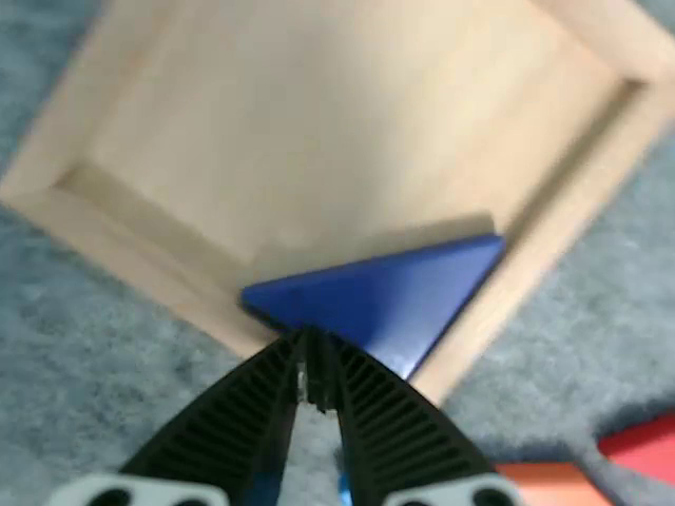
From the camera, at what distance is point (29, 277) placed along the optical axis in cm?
12.3

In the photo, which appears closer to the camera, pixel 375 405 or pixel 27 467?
pixel 375 405

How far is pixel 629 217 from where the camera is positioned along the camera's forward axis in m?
0.126

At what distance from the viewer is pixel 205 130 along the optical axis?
0.116 meters

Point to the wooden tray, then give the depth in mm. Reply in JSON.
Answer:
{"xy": [570, 211], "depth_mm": 116}

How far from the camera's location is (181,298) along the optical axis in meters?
0.118

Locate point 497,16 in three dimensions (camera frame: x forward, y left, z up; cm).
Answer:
(11.3, -3.5, 5.6)

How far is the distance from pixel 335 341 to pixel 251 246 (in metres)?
0.033

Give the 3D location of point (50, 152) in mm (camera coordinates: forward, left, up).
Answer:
(110, 69, 23)

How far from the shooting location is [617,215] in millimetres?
126

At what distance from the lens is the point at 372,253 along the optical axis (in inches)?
4.87

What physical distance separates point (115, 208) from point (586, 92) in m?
0.120

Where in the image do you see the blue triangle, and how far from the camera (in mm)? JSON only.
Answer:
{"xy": [390, 296], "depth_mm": 119}

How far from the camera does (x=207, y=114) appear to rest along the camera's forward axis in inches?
4.54

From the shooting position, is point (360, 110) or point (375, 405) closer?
point (375, 405)

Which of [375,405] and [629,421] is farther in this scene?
[629,421]

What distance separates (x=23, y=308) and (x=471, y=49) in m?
0.132

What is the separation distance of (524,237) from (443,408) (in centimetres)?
5.4

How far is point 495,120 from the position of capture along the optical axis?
0.118m
